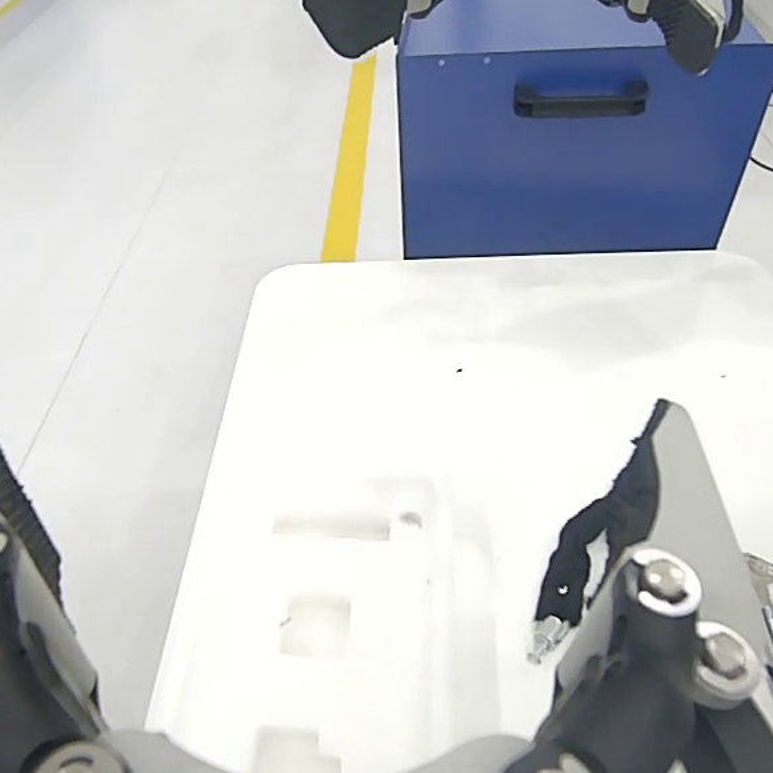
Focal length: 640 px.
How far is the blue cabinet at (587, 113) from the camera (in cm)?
70.2
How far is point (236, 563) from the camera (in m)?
0.506
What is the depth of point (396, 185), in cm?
202.0
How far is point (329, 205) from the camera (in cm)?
198.3
